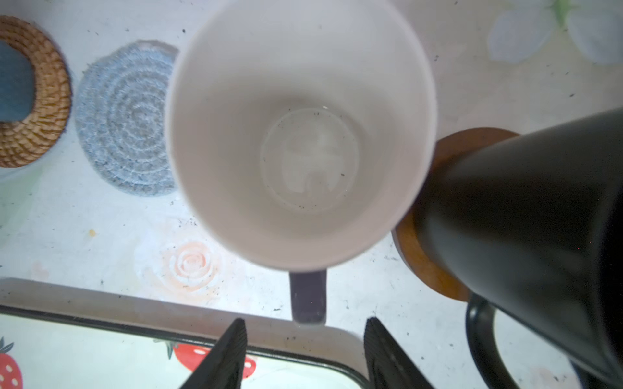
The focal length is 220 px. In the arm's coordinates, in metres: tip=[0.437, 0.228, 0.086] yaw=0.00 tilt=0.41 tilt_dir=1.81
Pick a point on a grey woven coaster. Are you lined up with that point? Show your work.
Grey woven coaster: pixel (122, 88)
Where the gripper would land: (312, 269)
Gap right in the image: about -0.142 m
Gap up in the image: about 0.129 m
Image right, in the arm's axes = (cos(yaw), sin(yaw)) = (cos(0.00), sin(0.00)) = (1.000, 0.000)
Image up, in the arm's axes = (-sin(yaw), cos(yaw)) = (0.000, 1.000)
Move = gap right * image right + gap up * image up = -0.142 * (1.000, 0.000) + 0.129 * (0.000, 1.000) = (-0.142, 0.129) m
Goal = tip + move = (0.437, 0.228) + (-0.142, 0.129) = (0.295, 0.357) m
Length of the move = sqrt((-0.142)^2 + 0.129^2) = 0.192 m
Lined up (within 0.02 m)? 0.192 >= 0.02, so no
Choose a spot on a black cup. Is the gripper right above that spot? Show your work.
Black cup: pixel (520, 223)
Where the gripper would land: (312, 269)
Gap right in the image: about 0.072 m
Gap up in the image: about 0.047 m
Image right, in the arm's axes = (cos(yaw), sin(yaw)) = (cos(0.00), sin(0.00)) = (1.000, 0.000)
Image up, in the arm's axes = (-sin(yaw), cos(yaw)) = (0.000, 1.000)
Move = gap right * image right + gap up * image up = 0.072 * (1.000, 0.000) + 0.047 * (0.000, 1.000) = (0.072, 0.047) m
Goal = tip + move = (0.437, 0.228) + (0.072, 0.047) = (0.509, 0.275) m
Length of the move = sqrt(0.072^2 + 0.047^2) = 0.086 m
Lined up (within 0.02 m)? 0.086 >= 0.02, so no
